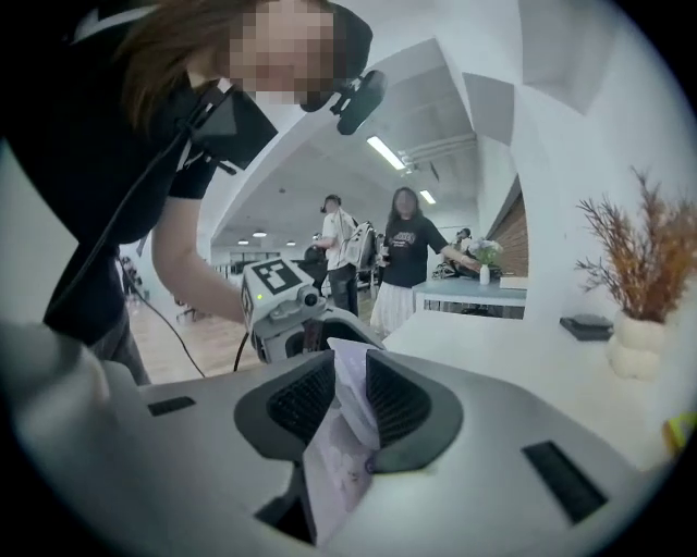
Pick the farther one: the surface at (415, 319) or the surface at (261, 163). The surface at (261, 163).
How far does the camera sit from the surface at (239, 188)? 2.39 m.
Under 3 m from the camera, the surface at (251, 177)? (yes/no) Yes.
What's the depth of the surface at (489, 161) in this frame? 1.53 m.
